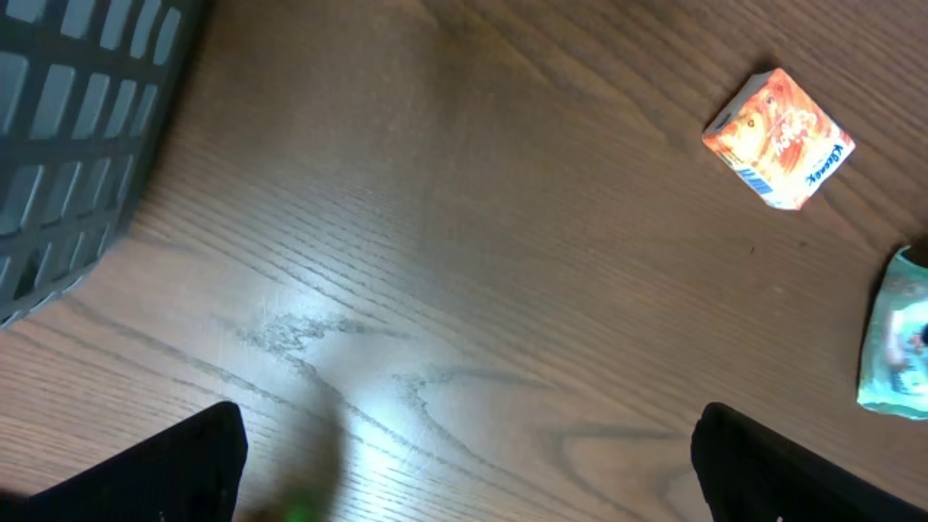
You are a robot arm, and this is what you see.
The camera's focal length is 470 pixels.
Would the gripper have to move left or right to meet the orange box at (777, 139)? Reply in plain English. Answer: The answer is right.
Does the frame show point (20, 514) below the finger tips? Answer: Yes.
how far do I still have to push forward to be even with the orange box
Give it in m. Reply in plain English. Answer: Around 0.213 metres to go.
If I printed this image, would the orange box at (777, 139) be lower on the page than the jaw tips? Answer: No.
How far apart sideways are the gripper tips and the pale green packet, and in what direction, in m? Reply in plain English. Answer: Best guess: 0.319 metres right.
